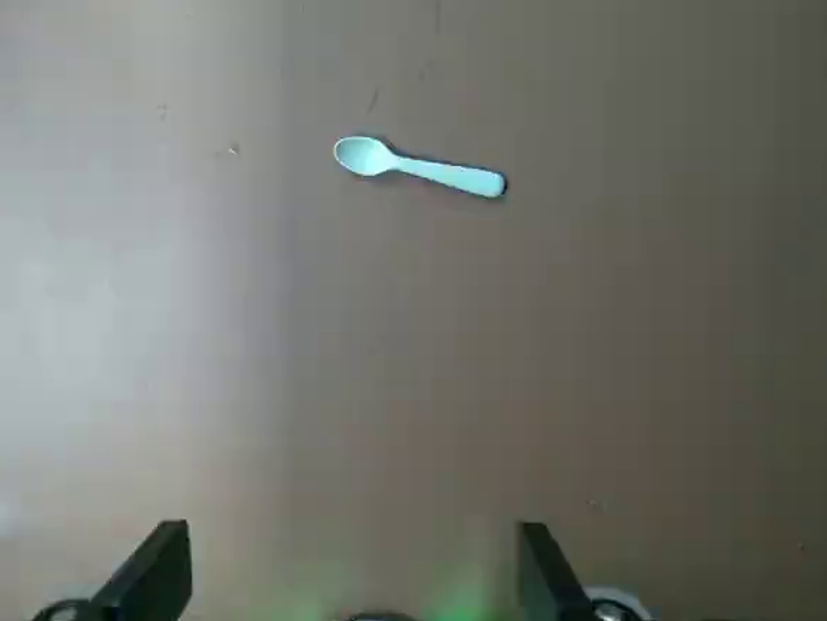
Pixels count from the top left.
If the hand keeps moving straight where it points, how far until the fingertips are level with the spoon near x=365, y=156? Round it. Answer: 38 centimeters
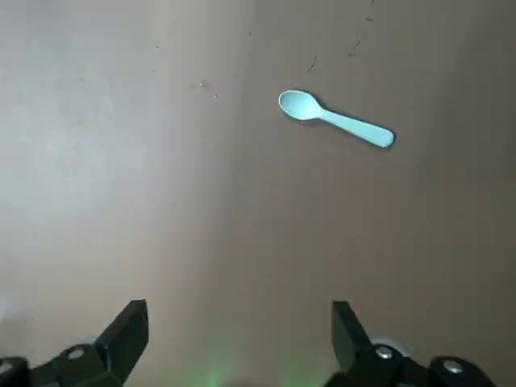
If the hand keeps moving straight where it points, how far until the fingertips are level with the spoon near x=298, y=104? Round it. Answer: 26 centimeters
